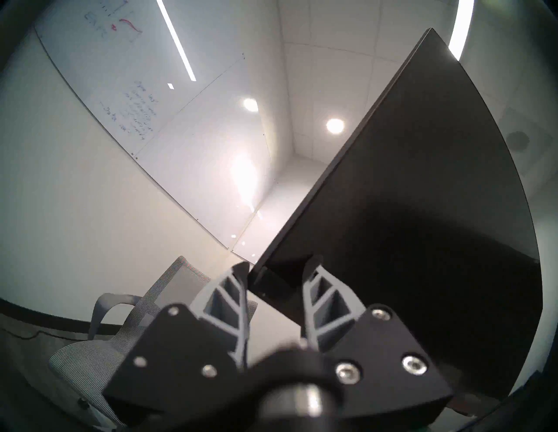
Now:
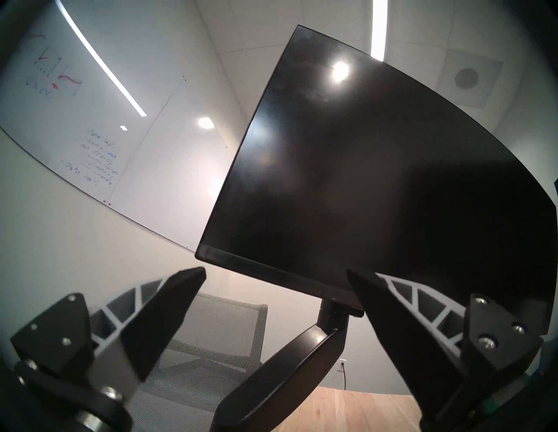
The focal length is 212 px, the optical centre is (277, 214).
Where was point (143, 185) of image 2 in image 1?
[174, 149]
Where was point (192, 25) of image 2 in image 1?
[266, 5]
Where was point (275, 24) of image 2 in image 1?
[348, 29]
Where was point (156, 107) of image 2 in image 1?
[208, 76]
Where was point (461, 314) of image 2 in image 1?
on the gripper
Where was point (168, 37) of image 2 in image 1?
[239, 11]
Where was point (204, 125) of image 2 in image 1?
[248, 107]
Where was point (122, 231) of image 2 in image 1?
[141, 187]
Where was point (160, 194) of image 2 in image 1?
[187, 162]
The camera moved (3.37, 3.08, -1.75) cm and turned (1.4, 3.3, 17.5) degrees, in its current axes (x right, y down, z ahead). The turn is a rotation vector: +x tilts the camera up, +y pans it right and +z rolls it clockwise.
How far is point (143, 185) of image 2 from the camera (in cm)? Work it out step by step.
In image 1: (174, 149)
Lens distortion: too large to triangulate
Depth ~ 139.9 cm
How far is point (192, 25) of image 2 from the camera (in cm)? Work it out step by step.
In image 1: (266, 5)
Lens distortion: too large to triangulate
Depth ~ 153.2 cm
